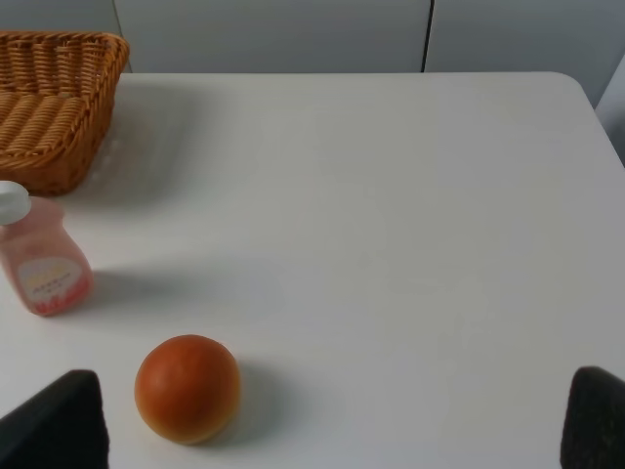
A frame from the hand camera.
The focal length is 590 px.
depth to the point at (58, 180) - 49 centimeters
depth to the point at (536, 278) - 46 centimeters
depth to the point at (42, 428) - 10 centimeters
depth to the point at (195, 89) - 62 centimeters
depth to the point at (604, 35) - 69 centimeters
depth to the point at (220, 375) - 34 centimeters
